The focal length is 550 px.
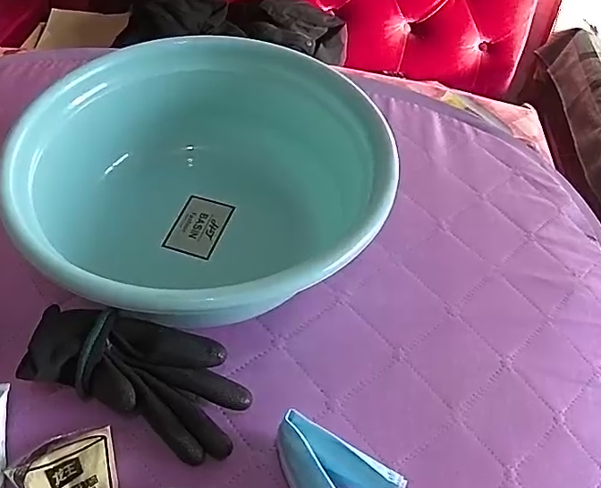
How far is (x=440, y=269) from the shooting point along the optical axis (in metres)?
0.429

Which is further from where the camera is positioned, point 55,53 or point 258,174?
point 55,53

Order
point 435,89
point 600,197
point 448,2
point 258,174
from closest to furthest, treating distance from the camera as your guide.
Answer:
1. point 258,174
2. point 435,89
3. point 600,197
4. point 448,2

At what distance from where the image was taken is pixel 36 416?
0.321 metres

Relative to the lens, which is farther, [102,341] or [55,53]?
[55,53]

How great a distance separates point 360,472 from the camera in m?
0.291

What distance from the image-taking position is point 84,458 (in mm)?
293

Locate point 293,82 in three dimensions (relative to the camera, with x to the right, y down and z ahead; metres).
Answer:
(-0.003, -0.133, 0.439)

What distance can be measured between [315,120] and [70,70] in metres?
0.302

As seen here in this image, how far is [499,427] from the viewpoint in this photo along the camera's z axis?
0.344 metres

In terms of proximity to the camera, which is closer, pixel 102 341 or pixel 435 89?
pixel 102 341

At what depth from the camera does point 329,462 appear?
11.79 inches

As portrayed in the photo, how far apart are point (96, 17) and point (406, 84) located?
800 millimetres

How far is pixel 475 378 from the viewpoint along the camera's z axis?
0.368 metres

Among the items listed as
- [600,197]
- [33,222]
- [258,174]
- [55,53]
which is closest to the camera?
[33,222]

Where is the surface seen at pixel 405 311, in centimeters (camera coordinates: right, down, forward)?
(7.8, 4.8, 40.0)

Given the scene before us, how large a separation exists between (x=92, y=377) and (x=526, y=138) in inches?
20.86

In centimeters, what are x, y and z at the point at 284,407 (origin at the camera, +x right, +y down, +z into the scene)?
(-1.0, 10.5, 34.5)

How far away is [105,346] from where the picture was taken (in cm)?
32.1

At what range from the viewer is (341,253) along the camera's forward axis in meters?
0.309

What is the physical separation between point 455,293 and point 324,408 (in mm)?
143

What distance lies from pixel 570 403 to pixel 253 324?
24.3 centimetres

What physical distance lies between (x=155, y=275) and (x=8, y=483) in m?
0.182
